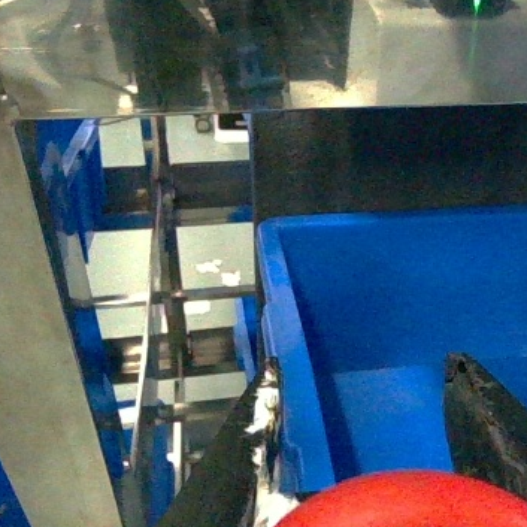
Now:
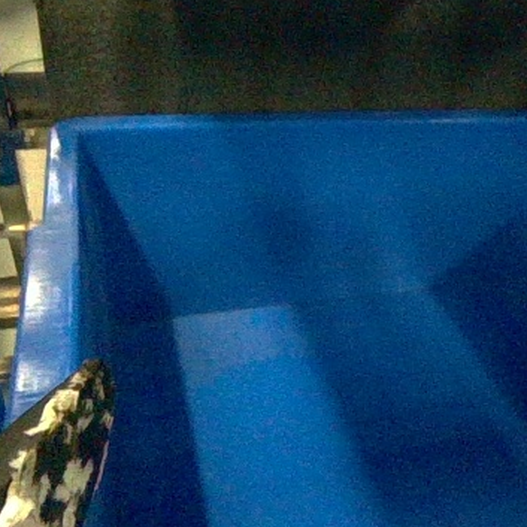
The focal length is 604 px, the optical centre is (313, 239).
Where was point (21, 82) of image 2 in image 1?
[184, 171]
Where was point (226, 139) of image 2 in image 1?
[384, 231]
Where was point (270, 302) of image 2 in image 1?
[412, 363]
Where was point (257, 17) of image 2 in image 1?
[410, 138]
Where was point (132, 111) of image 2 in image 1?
[313, 210]
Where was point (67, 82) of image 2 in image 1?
[270, 192]
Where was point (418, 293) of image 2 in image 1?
out of view
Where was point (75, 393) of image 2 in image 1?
on the gripper
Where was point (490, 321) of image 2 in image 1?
out of view
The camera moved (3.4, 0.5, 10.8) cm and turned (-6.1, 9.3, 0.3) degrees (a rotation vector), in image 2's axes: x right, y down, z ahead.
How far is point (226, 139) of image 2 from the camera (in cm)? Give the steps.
Match in image 1: (384, 231)
Lens distortion: small
Without the rotation = (384, 231) rotated by (6.1, -9.3, -0.3) degrees = (285, 166)
Disparity in x = 285 - 226 = 59 px
Pixels from centre = 285 - 313 = -28 px
Depth = (focal length * move right - pixels from centre * move ahead) / disparity = (604 * 3.4 - (-28) * 10.8) / 59 = (2053.6 - (-302.4)) / 59 = 2356 / 59 = 39.9 cm
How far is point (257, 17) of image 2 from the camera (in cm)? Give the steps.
Match in image 1: (410, 138)
Lens distortion: small
Without the rotation = (410, 138) rotated by (6.1, -9.3, -0.3) degrees = (311, 72)
Disparity in y = 72 - 17 = 55 px
Pixels from centre = 72 - 239 = -167 px
Depth = (focal length * move down - pixels from centre * move ahead) / disparity = (604 * 0.5 - (-167) * 10.8) / 55 = (302 - (-1803.6)) / 55 = 2105.6 / 55 = 38.3 cm
